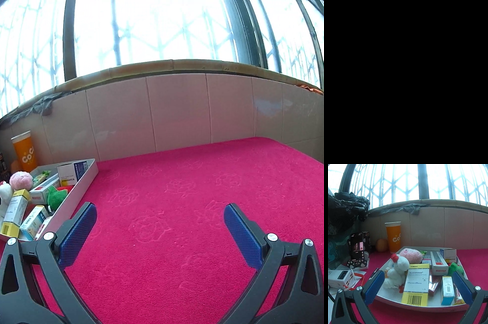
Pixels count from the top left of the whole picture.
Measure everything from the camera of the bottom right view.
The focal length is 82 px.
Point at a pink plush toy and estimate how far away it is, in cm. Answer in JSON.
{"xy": [411, 255], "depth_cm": 23.0}
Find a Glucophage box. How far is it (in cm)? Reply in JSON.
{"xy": [416, 284], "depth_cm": 17.0}
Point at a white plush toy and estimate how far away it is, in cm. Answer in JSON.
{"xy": [397, 271], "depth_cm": 19.4}
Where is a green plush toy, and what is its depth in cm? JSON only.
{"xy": [456, 268], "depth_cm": 20.4}
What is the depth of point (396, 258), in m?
0.205
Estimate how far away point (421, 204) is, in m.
0.417
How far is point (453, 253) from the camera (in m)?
0.273
